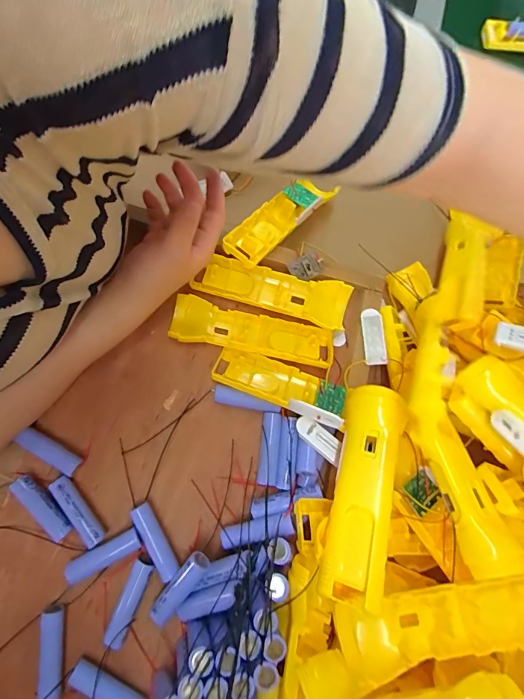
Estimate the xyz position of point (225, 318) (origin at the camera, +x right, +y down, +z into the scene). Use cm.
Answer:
(-4.0, -3.4, 39.9)

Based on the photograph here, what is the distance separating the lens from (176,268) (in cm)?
32.3

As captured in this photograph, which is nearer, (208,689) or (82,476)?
(208,689)

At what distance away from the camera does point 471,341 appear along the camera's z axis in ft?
1.187

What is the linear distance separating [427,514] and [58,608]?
1.040 ft

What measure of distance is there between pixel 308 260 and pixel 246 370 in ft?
0.446

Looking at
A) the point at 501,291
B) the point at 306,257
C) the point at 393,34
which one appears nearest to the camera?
the point at 393,34

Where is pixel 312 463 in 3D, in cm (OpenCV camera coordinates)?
(4.3, 10.3, 37.3)

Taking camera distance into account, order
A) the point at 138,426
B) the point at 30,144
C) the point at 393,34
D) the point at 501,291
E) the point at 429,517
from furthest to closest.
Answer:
the point at 501,291
the point at 138,426
the point at 429,517
the point at 393,34
the point at 30,144

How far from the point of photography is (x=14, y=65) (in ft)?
0.424

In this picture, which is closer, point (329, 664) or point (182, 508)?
point (329, 664)

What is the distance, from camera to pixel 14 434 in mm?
337

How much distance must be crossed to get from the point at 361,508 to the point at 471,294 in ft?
0.732

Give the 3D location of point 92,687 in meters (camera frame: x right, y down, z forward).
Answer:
(-0.137, 0.267, 0.312)

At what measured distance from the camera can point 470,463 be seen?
352 millimetres

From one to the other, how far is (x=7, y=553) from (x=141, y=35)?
0.405 meters

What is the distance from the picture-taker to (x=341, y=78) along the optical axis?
203mm

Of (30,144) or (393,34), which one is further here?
(393,34)

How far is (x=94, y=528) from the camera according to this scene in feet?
1.095

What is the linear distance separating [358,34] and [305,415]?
280 mm

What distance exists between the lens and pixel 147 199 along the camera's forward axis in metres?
0.369

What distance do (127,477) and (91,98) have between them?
0.313m

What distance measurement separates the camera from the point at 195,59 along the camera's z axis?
148 mm
